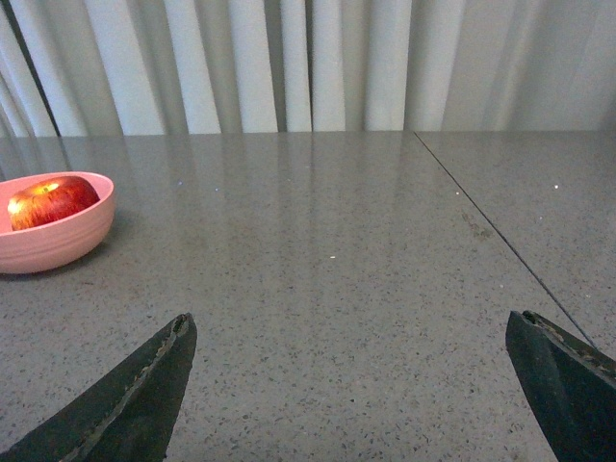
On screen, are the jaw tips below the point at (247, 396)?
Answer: no
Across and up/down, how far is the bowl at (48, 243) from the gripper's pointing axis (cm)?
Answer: left 21.2 cm, down 8.4 cm
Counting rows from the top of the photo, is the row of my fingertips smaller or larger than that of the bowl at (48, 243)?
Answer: larger
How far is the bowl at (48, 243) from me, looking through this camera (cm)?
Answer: 29.8 cm
